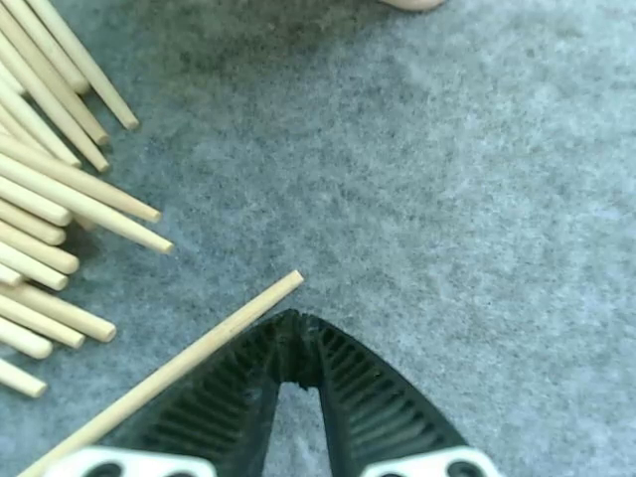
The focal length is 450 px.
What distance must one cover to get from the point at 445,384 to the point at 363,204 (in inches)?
2.43

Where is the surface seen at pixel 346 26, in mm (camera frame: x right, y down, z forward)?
(6, -74, 157)

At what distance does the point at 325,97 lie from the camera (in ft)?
0.50

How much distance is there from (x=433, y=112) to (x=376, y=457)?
0.373 feet

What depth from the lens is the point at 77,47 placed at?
146 millimetres

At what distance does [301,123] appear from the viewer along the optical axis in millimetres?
150

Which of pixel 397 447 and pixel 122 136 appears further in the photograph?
pixel 122 136

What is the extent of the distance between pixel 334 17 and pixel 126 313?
0.12 metres

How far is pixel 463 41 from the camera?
0.517ft

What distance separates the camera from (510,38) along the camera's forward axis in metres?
0.16

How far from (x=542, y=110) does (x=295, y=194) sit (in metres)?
0.09

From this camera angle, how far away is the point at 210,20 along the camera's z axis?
15.5 centimetres

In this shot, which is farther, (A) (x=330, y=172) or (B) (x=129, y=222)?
(A) (x=330, y=172)

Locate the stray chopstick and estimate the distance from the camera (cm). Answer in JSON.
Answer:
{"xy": [168, 373], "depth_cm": 13.0}

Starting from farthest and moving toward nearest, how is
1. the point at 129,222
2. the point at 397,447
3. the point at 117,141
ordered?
the point at 117,141 > the point at 129,222 > the point at 397,447

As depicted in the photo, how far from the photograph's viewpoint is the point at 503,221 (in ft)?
0.48

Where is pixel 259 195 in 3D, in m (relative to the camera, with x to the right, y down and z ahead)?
(-0.023, -0.014, 0.145)

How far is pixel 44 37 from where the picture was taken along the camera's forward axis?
14.6 cm
